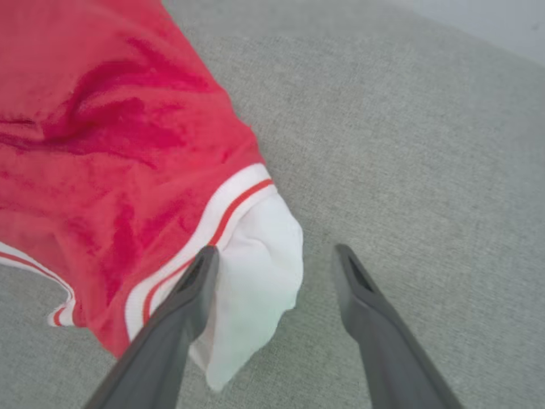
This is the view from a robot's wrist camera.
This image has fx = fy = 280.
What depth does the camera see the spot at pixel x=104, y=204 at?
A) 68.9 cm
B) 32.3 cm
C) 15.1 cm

C)

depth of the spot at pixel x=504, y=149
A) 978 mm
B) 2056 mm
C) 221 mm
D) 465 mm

C)

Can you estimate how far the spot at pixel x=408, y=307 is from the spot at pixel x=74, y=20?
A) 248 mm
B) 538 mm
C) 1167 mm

A)

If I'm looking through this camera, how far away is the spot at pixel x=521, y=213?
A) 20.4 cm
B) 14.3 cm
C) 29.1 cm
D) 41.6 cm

A)

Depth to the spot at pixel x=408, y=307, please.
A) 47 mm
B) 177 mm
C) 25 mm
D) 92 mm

B)

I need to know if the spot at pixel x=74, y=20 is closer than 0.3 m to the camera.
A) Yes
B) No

A)

